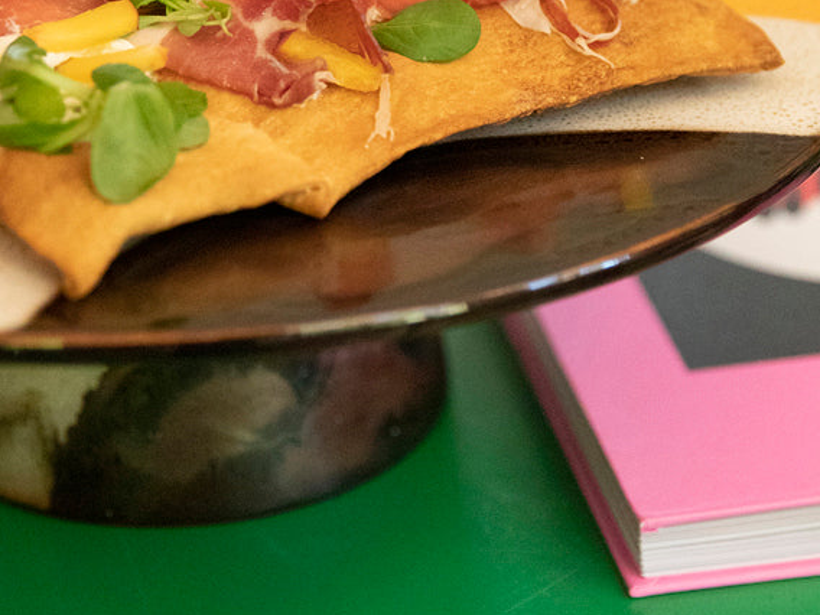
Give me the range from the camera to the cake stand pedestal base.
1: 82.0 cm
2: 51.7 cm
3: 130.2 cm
2

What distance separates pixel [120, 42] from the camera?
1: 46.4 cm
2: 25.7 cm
1

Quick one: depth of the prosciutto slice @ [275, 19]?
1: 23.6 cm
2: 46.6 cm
2

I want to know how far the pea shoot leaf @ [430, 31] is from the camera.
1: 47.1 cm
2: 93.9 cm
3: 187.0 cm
1

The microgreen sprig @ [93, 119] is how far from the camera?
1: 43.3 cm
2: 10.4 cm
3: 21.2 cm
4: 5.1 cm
1

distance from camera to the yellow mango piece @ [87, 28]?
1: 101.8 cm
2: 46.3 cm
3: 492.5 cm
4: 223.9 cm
2

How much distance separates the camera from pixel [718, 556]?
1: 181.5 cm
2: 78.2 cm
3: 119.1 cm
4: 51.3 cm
4

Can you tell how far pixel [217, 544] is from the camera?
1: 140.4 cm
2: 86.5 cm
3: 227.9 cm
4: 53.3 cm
4

